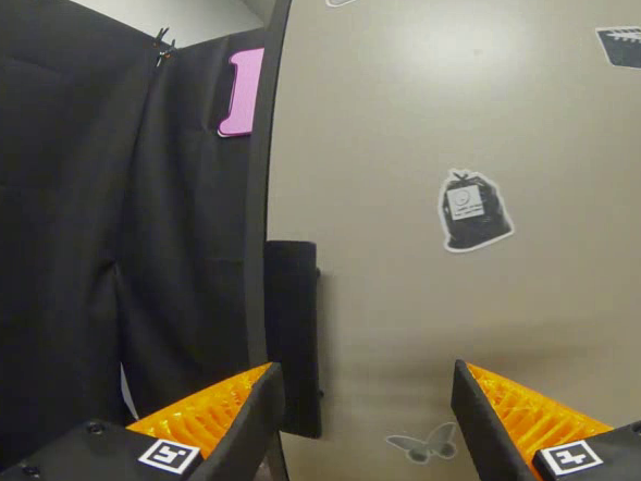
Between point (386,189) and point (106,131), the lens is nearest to point (386,189).
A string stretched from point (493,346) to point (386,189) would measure 5in.
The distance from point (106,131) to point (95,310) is 25in.
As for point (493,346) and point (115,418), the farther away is point (115,418).
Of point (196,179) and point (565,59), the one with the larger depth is point (196,179).
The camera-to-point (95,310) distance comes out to 35in.
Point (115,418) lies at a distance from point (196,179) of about 36in.
